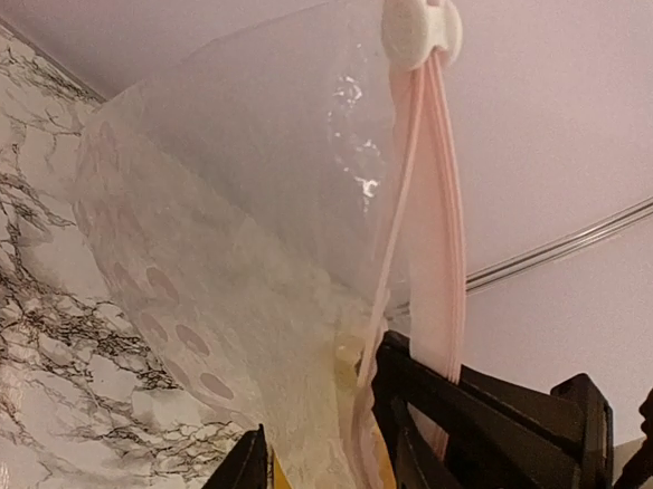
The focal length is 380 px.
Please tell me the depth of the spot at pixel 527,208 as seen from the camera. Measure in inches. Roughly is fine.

28 inches

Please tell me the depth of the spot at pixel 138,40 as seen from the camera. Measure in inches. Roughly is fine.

16 inches

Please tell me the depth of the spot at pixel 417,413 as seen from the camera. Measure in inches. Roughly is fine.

4 inches

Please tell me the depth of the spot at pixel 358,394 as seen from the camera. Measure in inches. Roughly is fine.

5 inches

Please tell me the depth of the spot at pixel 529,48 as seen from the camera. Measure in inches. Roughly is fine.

17 inches

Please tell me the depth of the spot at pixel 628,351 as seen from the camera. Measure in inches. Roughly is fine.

23 inches

